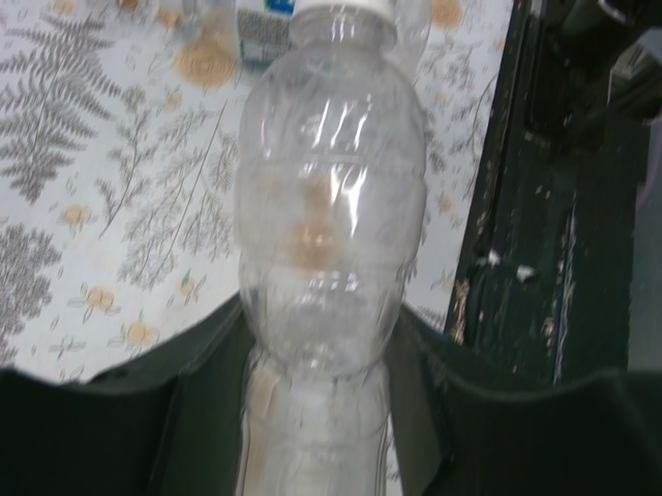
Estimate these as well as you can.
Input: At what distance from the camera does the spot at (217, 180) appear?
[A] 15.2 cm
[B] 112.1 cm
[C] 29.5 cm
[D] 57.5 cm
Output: C
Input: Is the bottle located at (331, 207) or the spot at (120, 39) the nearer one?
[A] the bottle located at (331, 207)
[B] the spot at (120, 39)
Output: A
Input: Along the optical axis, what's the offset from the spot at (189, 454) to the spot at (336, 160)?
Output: 2.3 cm
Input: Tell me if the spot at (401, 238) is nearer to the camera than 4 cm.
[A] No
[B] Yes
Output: A
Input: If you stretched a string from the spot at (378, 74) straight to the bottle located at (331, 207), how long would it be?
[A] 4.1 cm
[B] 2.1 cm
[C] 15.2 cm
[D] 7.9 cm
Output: A
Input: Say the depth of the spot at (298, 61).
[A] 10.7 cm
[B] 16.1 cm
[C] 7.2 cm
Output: A
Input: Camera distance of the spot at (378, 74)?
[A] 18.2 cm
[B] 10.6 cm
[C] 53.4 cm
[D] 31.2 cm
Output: B
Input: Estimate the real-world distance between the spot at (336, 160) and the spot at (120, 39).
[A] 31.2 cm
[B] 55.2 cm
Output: A
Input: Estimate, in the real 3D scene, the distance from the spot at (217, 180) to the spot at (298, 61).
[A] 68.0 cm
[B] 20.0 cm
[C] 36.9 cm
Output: B
